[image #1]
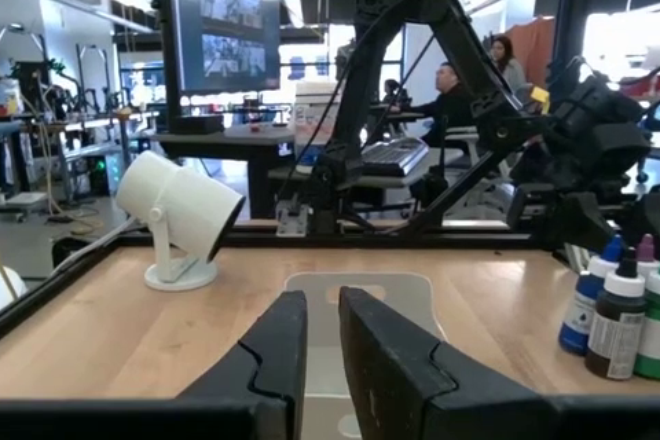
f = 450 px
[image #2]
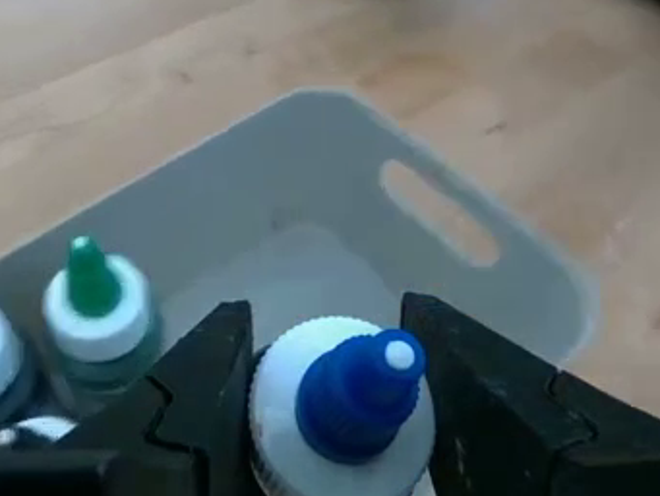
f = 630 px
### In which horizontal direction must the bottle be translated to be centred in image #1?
left

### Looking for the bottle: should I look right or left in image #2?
left

